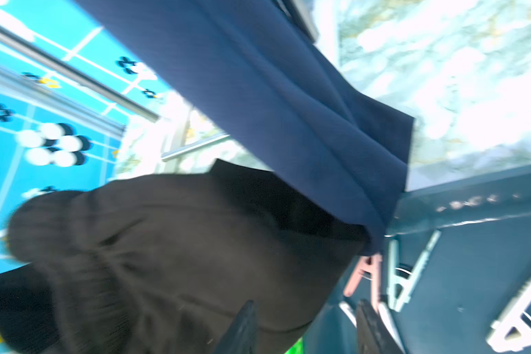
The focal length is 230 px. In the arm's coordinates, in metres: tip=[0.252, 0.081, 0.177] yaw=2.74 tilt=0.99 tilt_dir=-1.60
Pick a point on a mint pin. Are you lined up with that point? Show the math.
Mint pin: pixel (391, 280)
Where the gripper would land if lowered vertically: (380, 303)
Offset right in the picture ≈ 0.013 m
Offset up in the picture ≈ 0.018 m
Picture right, in the arm's axes = (cos(yaw), sin(yaw)) = (cos(2.74), sin(2.74)) = (-0.920, 0.391)
Picture up, in the arm's axes = (-sin(yaw), cos(yaw)) = (-0.391, -0.920)
Move = offset right × picture right + offset up × picture up = 0.013 × (-0.920, 0.391) + 0.018 × (-0.391, -0.920) = (-0.019, -0.011) m
Target = tip + move = (0.252, 0.081) + (-0.019, -0.011) = (0.233, 0.070) m
Length of the move = √((-0.019)² + (-0.011)²) = 0.022 m
Lined up (within 0.02 m)? 0.022 ≥ 0.02, so no
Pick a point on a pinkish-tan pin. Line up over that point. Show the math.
Pinkish-tan pin: pixel (360, 272)
Where the gripper would land if lowered vertically: (380, 303)
Offset right in the picture ≈ -0.016 m
Offset up in the picture ≈ 0.027 m
Picture right, in the arm's axes = (cos(yaw), sin(yaw)) = (cos(2.74), sin(2.74)) = (-0.920, 0.391)
Picture up, in the arm's axes = (-sin(yaw), cos(yaw)) = (-0.391, -0.920)
Move = offset right × picture right + offset up × picture up = -0.016 × (-0.920, 0.391) + 0.027 × (-0.391, -0.920) = (0.004, -0.031) m
Target = tip + move = (0.252, 0.081) + (0.004, -0.031) = (0.256, 0.050) m
Length of the move = √(0.004² + (-0.031)²) = 0.031 m
Lined up to begin with (within 0.02 m)? 0.031 ≥ 0.02, so no
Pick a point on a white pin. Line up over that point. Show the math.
White pin: pixel (526, 294)
Where the gripper would land if lowered vertically: (380, 303)
Offset right in the picture ≈ 0.108 m
Offset up in the picture ≈ 0.008 m
Picture right, in the arm's axes = (cos(yaw), sin(yaw)) = (cos(2.74), sin(2.74)) = (-0.920, 0.391)
Picture up, in the arm's axes = (-sin(yaw), cos(yaw)) = (-0.391, -0.920)
Move = offset right × picture right + offset up × picture up = 0.108 × (-0.920, 0.391) + 0.008 × (-0.391, -0.920) = (-0.102, 0.035) m
Target = tip + move = (0.252, 0.081) + (-0.102, 0.035) = (0.150, 0.116) m
Length of the move = √((-0.102)² + 0.035²) = 0.108 m
Lined up to begin with (within 0.02 m)? 0.108 ≥ 0.02, so no
